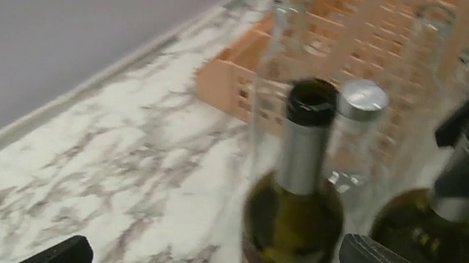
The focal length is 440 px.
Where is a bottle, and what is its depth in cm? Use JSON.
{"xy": [293, 207], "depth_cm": 27.9}
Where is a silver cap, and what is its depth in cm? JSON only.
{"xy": [362, 103], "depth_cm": 30.8}
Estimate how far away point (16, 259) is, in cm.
49.9
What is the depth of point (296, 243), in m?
0.29
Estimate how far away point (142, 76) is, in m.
0.70
